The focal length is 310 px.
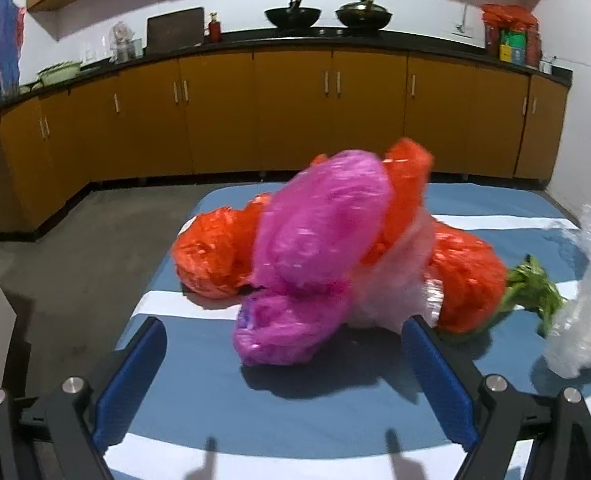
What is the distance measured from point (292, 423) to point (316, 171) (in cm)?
13.6

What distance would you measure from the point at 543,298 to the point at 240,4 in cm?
206.4

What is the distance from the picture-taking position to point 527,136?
136.3cm

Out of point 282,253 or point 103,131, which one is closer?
point 282,253

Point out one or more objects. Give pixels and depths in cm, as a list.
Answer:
- tangled orange bags (212,257): 21.9 cm
- pink plastic bag (317,232): 13.6 cm
- blue striped tabletop (197,403): 16.3 cm

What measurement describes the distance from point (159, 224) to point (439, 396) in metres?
1.42

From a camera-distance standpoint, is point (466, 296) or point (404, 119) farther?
point (404, 119)

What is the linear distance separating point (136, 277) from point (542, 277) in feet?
3.79

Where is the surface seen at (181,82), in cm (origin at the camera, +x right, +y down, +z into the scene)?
(-55.9, -77.9, 131.3)

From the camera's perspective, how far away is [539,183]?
1.58m

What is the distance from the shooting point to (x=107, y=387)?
64 mm

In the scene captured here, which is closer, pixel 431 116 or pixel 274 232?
pixel 274 232

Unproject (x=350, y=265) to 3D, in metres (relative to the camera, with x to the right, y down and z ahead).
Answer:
(0.026, 0.012, 0.144)

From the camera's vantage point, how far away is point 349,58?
125.1 centimetres

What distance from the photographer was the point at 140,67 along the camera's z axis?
4.111 feet

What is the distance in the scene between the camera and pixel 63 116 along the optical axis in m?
1.27

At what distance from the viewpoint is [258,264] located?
0.16 m

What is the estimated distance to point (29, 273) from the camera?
1.02 meters
